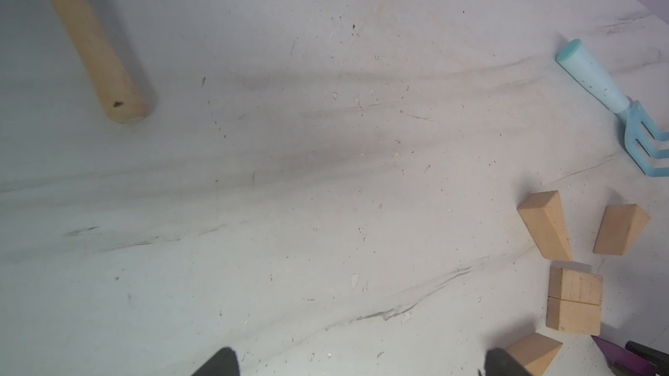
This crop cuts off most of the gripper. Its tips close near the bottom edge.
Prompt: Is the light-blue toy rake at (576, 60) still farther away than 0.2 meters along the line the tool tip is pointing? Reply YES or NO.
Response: YES

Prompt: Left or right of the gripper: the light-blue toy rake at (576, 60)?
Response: Pretty sure it's right.

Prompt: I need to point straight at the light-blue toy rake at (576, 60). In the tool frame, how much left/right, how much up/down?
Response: You'd move 0.231 meters right and 0.085 meters up.

